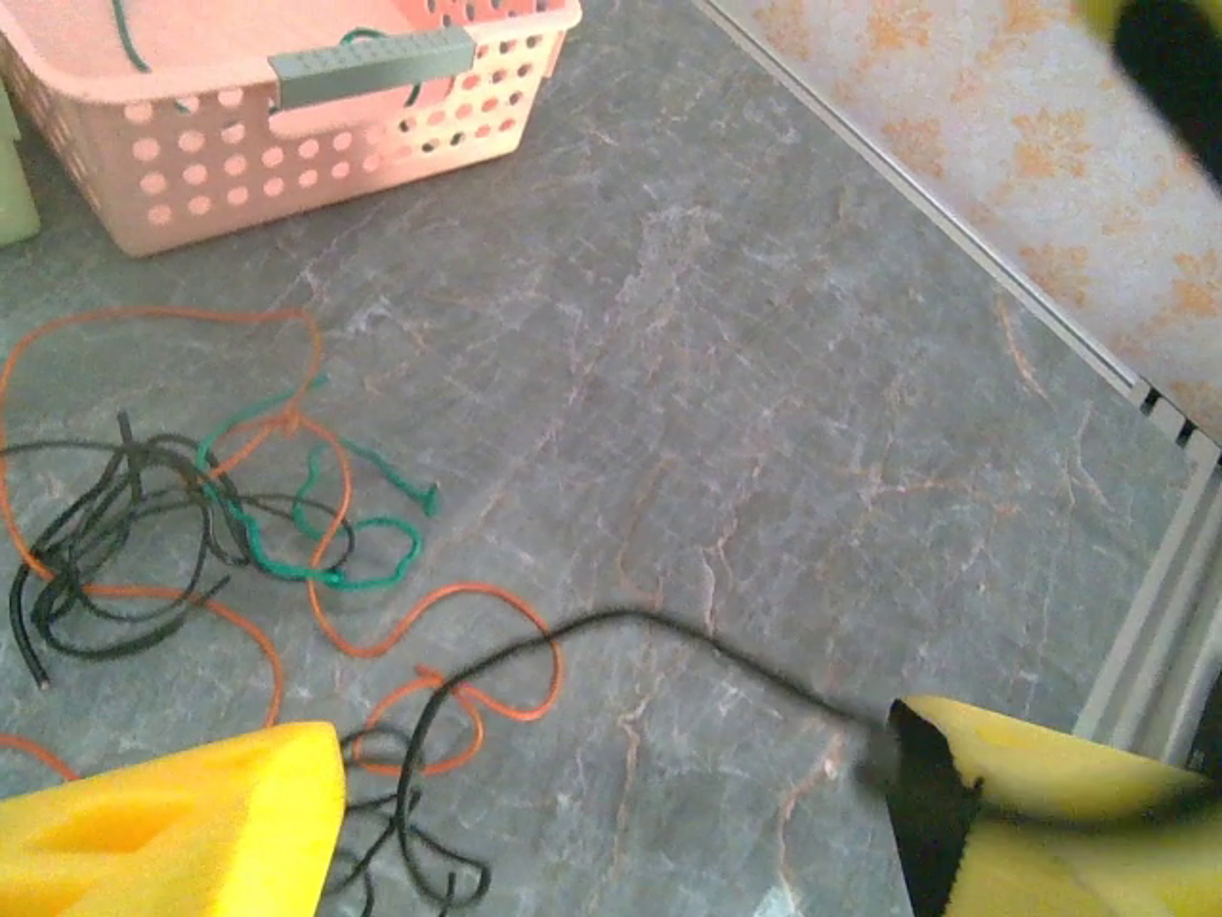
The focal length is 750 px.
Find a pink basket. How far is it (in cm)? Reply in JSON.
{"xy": [260, 119], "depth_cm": 26.6}
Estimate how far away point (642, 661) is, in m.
0.279
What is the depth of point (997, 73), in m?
0.514
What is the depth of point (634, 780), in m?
0.257
